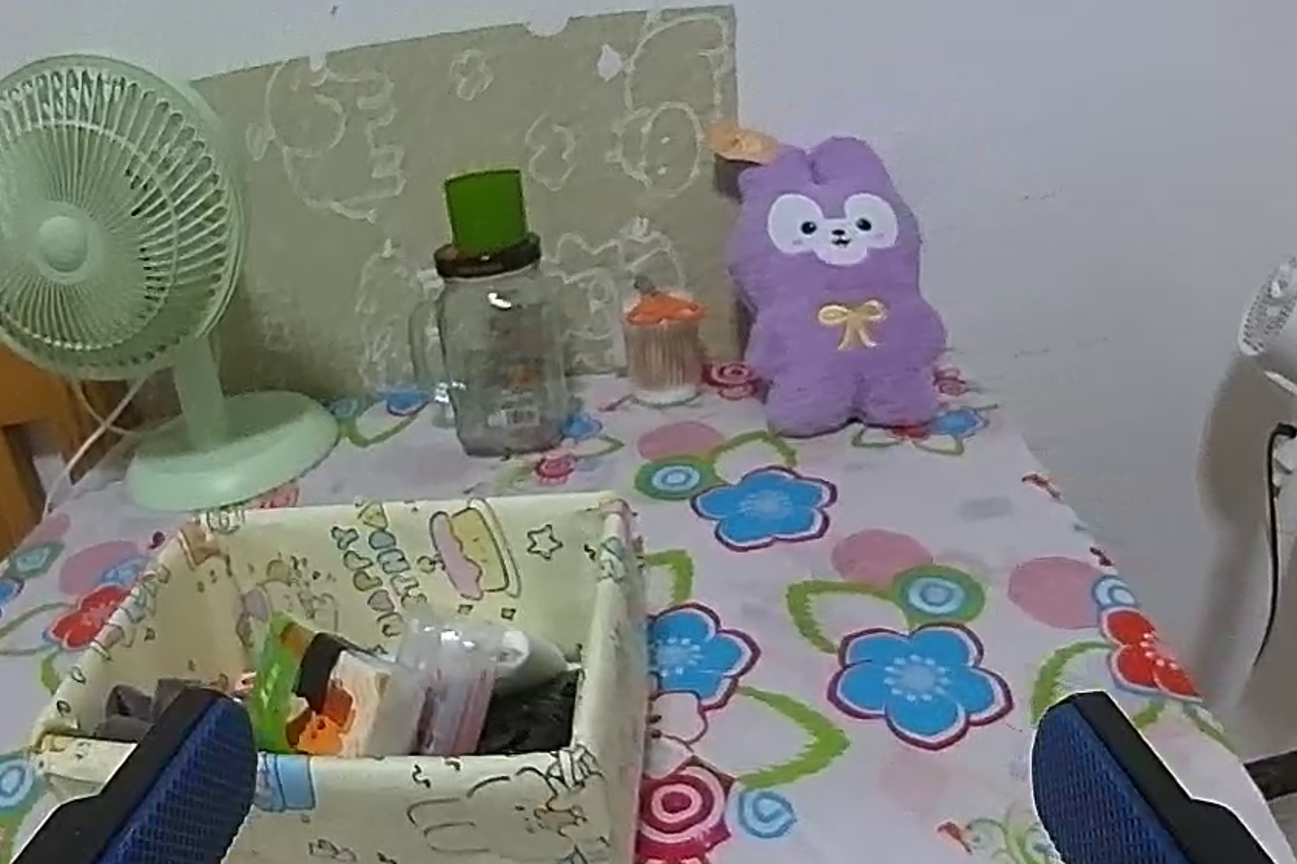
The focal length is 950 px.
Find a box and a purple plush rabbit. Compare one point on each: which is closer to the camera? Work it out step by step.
Box: at (404, 852), depth ≈ 26.2 cm
Purple plush rabbit: at (824, 253), depth ≈ 62.6 cm
Compare the depths: 26.2 < 62.6
Answer: box
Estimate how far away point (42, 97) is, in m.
0.460
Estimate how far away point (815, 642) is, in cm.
43.3
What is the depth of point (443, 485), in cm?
61.8
